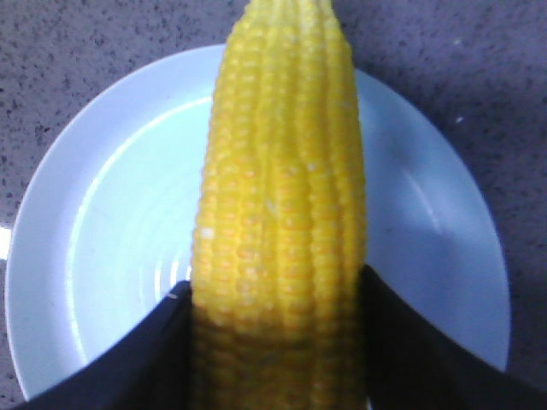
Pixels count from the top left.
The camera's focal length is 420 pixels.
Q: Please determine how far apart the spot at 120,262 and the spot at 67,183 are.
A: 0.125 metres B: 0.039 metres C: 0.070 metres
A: B: 0.039 metres
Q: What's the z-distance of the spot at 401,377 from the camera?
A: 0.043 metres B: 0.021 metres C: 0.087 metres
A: C: 0.087 metres
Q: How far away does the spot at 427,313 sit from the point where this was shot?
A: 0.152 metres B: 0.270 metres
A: A: 0.152 metres
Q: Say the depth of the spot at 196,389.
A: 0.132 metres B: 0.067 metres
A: B: 0.067 metres
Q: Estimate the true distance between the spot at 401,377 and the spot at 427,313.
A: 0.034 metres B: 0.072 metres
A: B: 0.072 metres
